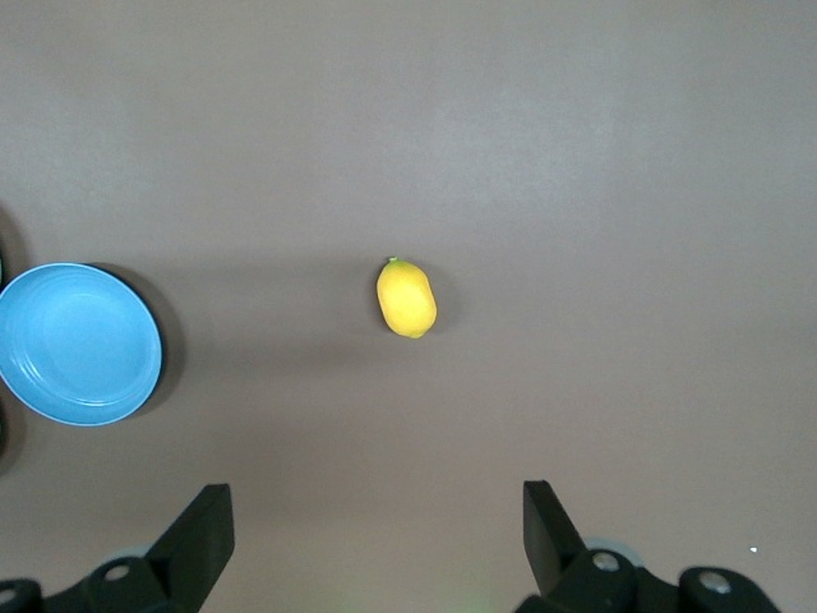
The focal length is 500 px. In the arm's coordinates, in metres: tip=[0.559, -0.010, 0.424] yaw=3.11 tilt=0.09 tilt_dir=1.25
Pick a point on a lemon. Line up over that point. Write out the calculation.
Lemon: pixel (404, 287)
Where the gripper would land: (406, 296)
Offset right in the picture ~ -0.002 m
Offset up in the picture ~ 0.009 m
Picture right, in the arm's axes = (cos(yaw), sin(yaw)) = (cos(3.11), sin(3.11)) = (-1.000, 0.032)
Picture up, in the arm's axes = (-sin(yaw), cos(yaw)) = (-0.032, -1.000)
Move = offset right * picture right + offset up * picture up = -0.002 * (-1.000, 0.032) + 0.009 * (-0.032, -1.000) = (0.002, -0.009) m
Goal = tip + move = (0.559, -0.010) + (0.002, -0.009) = (0.561, -0.019) m
Distance to move = sqrt(0.002**2 + (-0.009)**2) = 0.009 m
Lined up before moving (within 0.02 m)? 0.009 < 0.02, so yes
